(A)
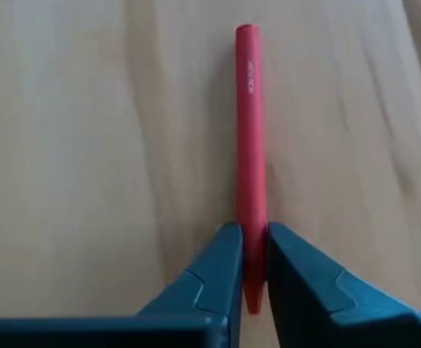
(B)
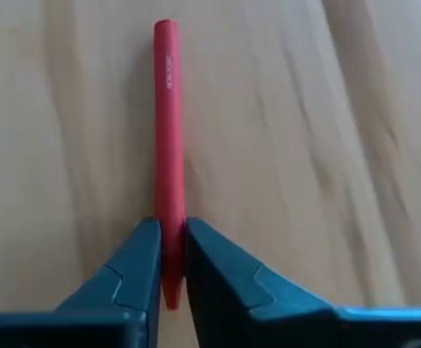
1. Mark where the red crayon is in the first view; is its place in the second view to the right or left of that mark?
left
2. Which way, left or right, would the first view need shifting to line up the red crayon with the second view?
left
